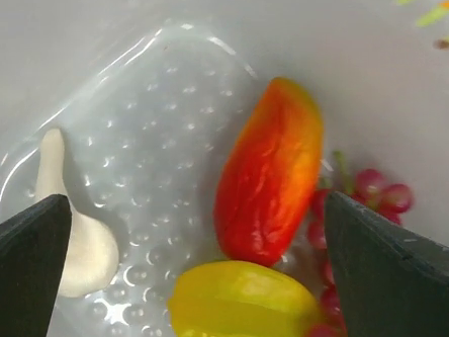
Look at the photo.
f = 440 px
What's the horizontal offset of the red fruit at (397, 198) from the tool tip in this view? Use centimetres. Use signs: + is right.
12.0
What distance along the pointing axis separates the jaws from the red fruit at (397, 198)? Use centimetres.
6.2
